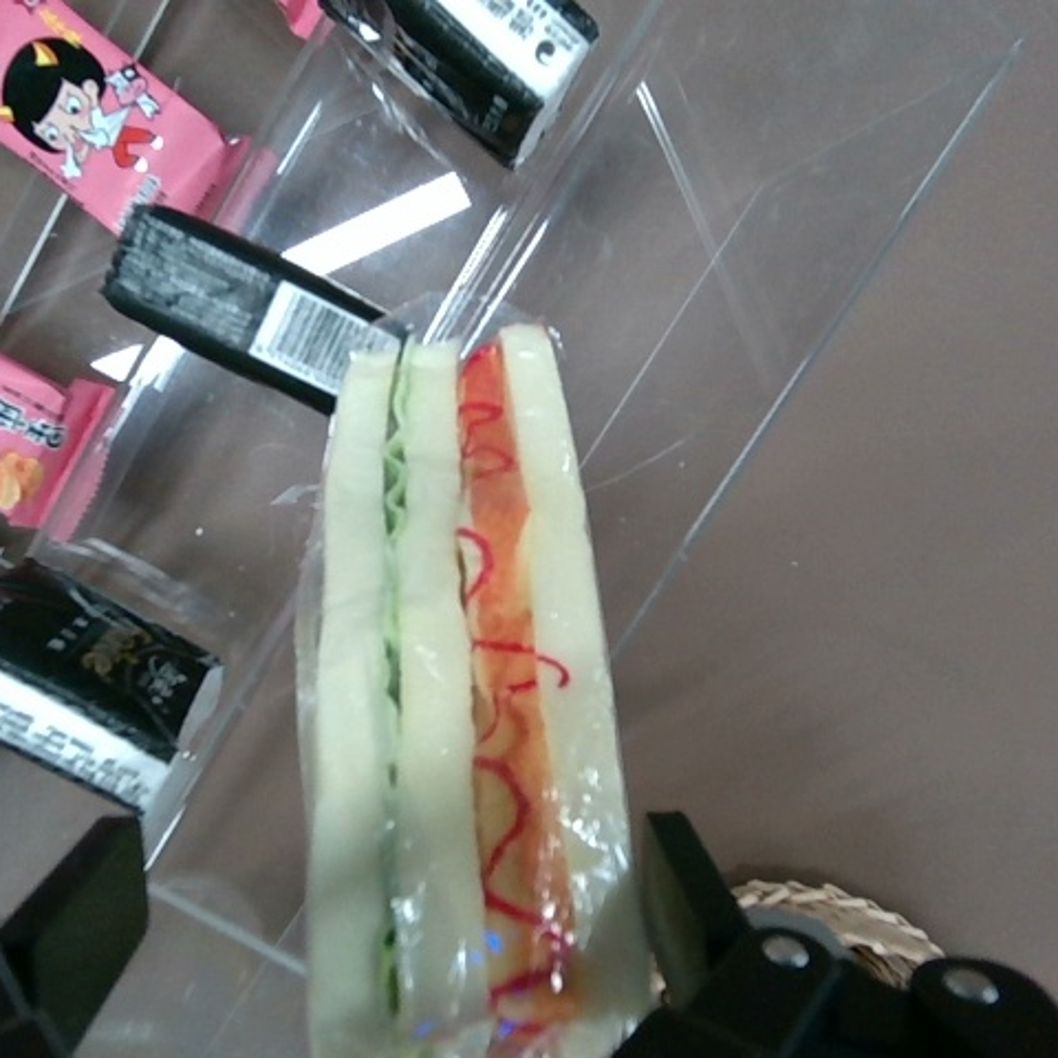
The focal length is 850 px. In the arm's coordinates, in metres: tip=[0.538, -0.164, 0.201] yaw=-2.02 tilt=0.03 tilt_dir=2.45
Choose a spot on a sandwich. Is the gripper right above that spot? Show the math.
Sandwich: pixel (455, 708)
Going straight down, the gripper lands at: (401, 821)
Offset right in the picture: about 0.010 m
Offset up in the picture: about 0.025 m
Picture right, in the arm's axes = (cos(yaw), sin(yaw)) = (cos(-2.02), sin(-2.02)) = (-0.434, -0.901)
Picture up, in the arm's axes = (-sin(yaw), cos(yaw)) = (0.901, -0.434)
Move = offset right * picture right + offset up * picture up = 0.010 * (-0.434, -0.901) + 0.025 * (0.901, -0.434) = (0.018, -0.020) m
Goal = tip + move = (0.538, -0.164) + (0.018, -0.020) = (0.556, -0.184) m
Length of the move = sqrt(0.018^2 + (-0.020)^2) = 0.027 m
Lined up (within 0.02 m)? 0.027 >= 0.02, so no
